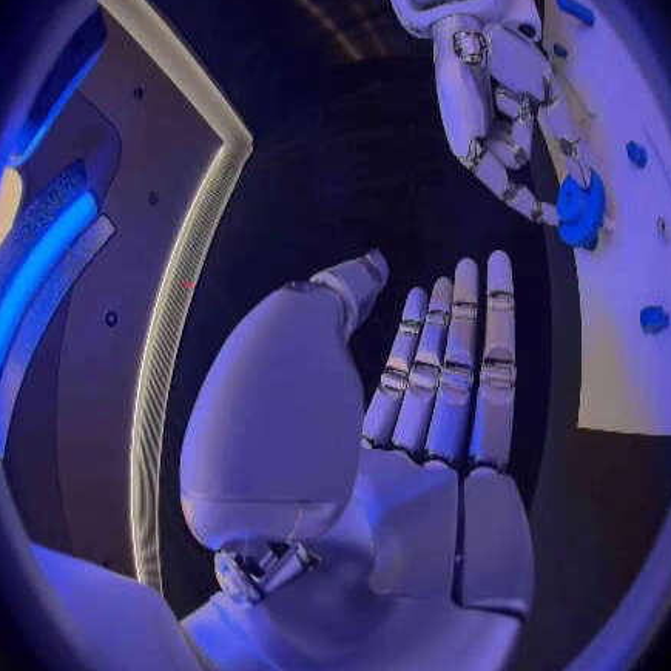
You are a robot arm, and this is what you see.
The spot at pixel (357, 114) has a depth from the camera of ninety-two centimetres.
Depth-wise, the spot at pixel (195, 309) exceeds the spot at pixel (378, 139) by twenty-eight centimetres.
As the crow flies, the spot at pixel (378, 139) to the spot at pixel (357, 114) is twenty-nine centimetres.
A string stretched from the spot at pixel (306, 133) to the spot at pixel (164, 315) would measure one hundred twenty-four centimetres.
